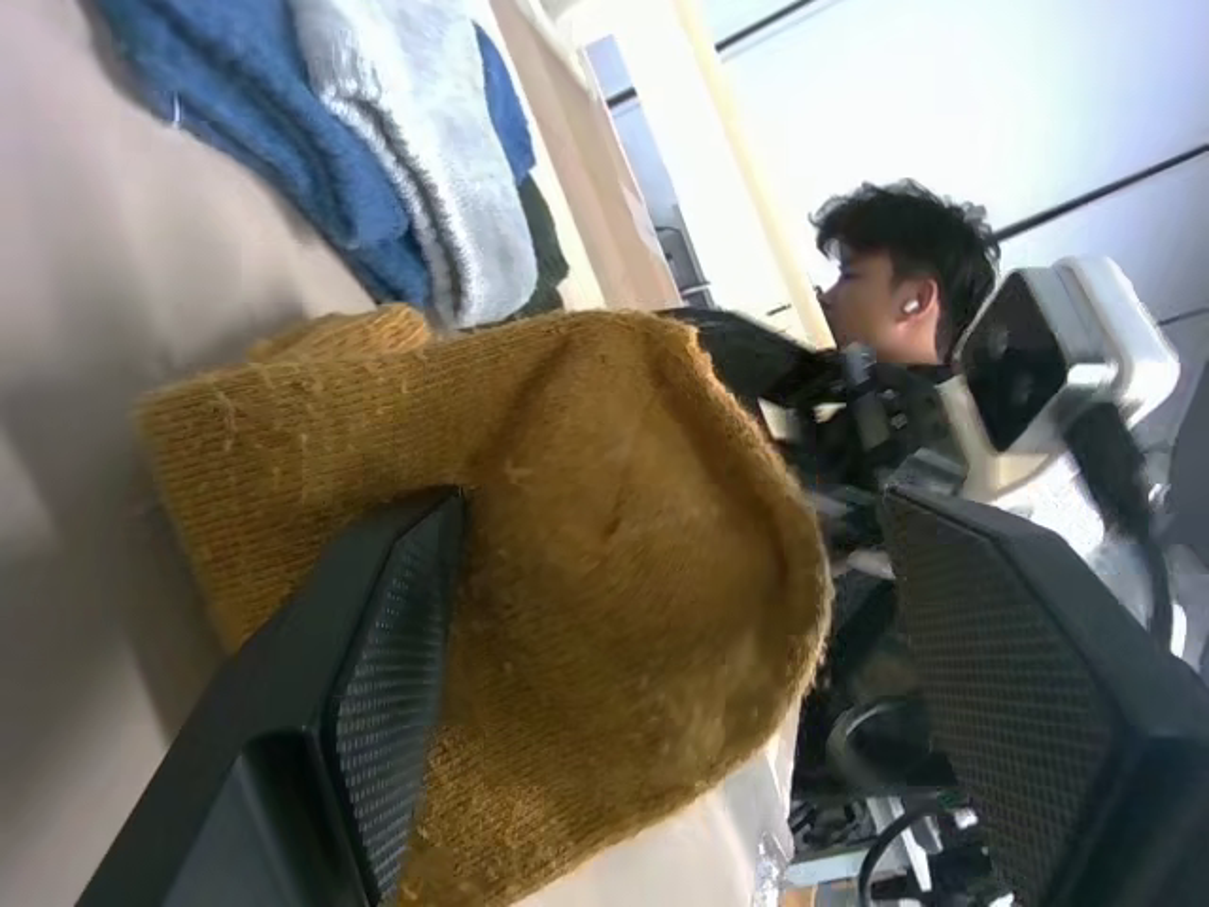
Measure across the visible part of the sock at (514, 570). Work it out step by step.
True span ≈ 9.4 cm
Edges: (370, 312), (655, 822)
Apparent span = √((655 - 370)² + (822 - 312)²) = 584 px
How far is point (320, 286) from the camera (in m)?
0.156
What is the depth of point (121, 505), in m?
0.094
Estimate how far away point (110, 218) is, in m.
0.109
